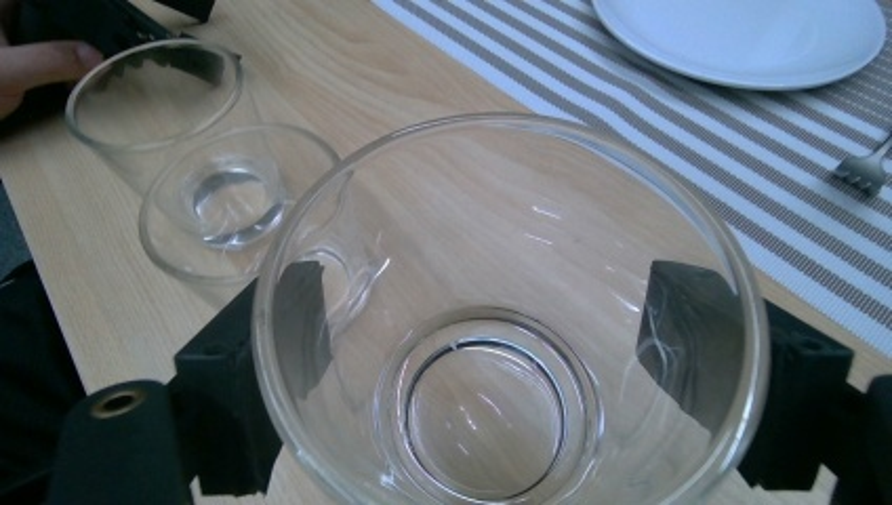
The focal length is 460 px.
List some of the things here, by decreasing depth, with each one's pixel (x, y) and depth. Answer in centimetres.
white plate: [768, 45]; 32.6 cm
striped placemat: [766, 163]; 27.4 cm
metal fork: [867, 173]; 25.9 cm

